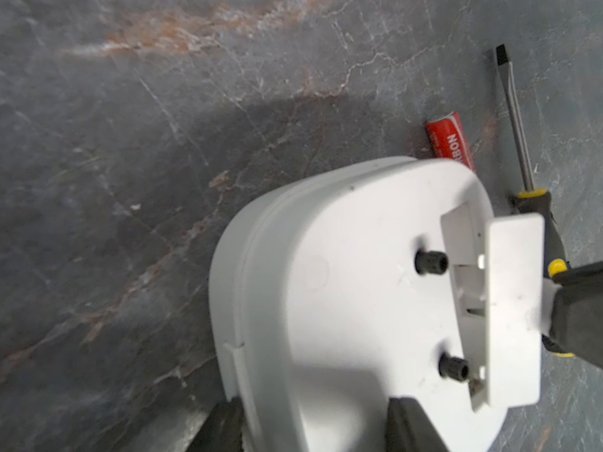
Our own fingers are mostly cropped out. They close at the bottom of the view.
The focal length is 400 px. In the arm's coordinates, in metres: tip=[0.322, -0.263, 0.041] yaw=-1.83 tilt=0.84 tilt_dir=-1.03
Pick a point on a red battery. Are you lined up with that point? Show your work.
Red battery: pixel (446, 132)
Spot straight below the gripper: (308, 425)
Offset right in the picture ≈ 0.086 m
Offset up in the picture ≈ 0.085 m
Picture right, in the arm's axes = (cos(yaw), sin(yaw)) = (cos(-1.83), sin(-1.83)) = (-0.256, -0.967)
Picture up, in the arm's axes = (-sin(yaw), cos(yaw)) = (0.967, -0.256)
Move = offset right × picture right + offset up × picture up = 0.086 × (-0.256, -0.967) + 0.085 × (0.967, -0.256) = (0.060, -0.105) m
New position = tip + move = (0.322, -0.263) + (0.060, -0.105) = (0.382, -0.368) m
Length of the move = √(0.060² + (-0.105)²) = 0.121 m
Lined up (within 0.02 m)? 0.121 ≥ 0.02, so no
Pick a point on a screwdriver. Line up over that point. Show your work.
Screwdriver: pixel (532, 201)
Spot straight below the gripper: (308, 425)
Offset right in the picture ≈ 0.156 m
Offset up in the picture ≈ 0.061 m
Picture right, in the arm's axes = (cos(yaw), sin(yaw)) = (cos(-1.83), sin(-1.83)) = (-0.256, -0.967)
Picture up, in the arm's axes = (-sin(yaw), cos(yaw)) = (0.967, -0.256)
Move = offset right × picture right + offset up × picture up = 0.156 × (-0.256, -0.967) + 0.061 × (0.967, -0.256) = (0.019, -0.166) m
New position = tip + move = (0.322, -0.263) + (0.019, -0.166) = (0.341, -0.429) m
Length of the move = √(0.019² + (-0.166)²) = 0.167 m
Lined up before the move (within 0.02 m)? 0.167 ≥ 0.02, so no
